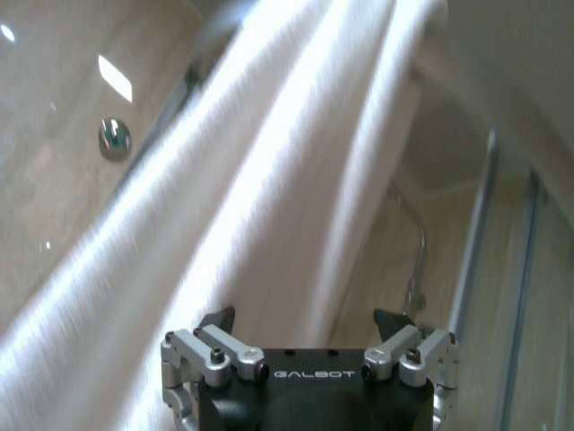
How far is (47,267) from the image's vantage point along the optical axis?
0.78 m

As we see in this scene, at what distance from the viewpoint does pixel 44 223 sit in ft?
2.59

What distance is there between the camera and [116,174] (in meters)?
0.90

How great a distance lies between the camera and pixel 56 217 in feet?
2.63

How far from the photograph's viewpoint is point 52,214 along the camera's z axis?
2.625 ft

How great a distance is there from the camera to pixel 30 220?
0.78 metres

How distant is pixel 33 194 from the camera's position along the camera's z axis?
2.585ft
